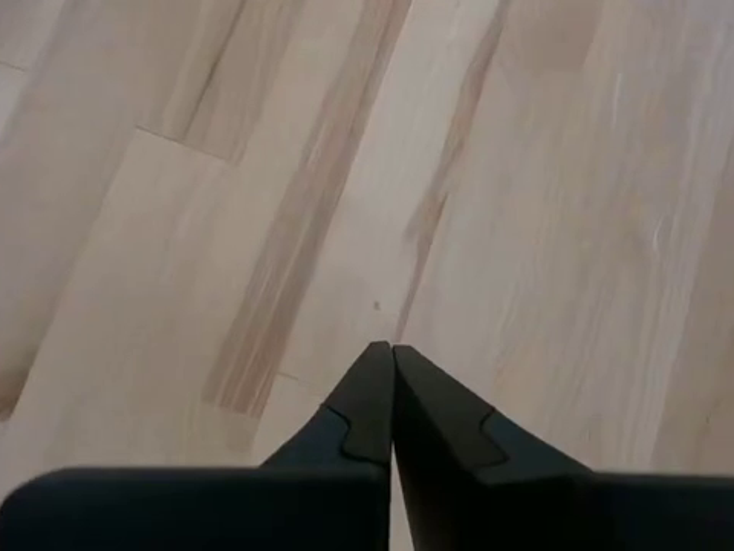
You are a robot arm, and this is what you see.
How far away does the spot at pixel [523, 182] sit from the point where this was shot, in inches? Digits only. 9.6
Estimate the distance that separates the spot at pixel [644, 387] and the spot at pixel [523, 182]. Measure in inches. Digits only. 4.7
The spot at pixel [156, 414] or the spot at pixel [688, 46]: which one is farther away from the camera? spot at pixel [688, 46]
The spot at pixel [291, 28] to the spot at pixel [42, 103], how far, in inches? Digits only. 4.5
